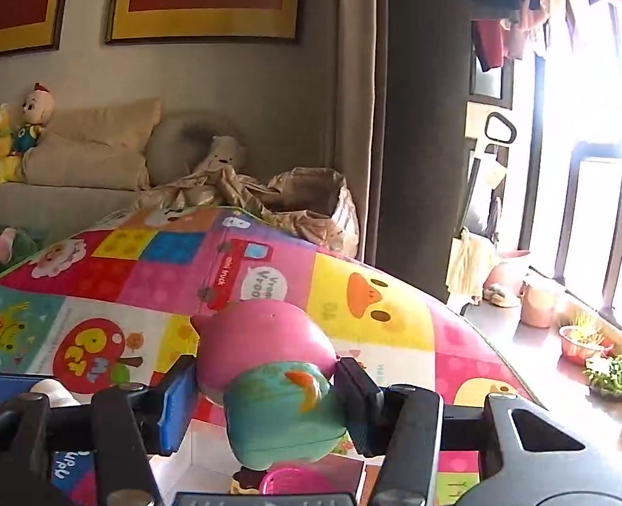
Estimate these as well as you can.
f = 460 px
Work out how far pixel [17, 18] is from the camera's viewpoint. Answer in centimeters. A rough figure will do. 137
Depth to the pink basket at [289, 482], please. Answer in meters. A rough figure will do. 0.43
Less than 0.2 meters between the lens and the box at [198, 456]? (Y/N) N
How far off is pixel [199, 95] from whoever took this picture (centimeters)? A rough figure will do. 146
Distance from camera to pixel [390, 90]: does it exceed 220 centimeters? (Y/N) N
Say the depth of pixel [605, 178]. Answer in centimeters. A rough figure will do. 254
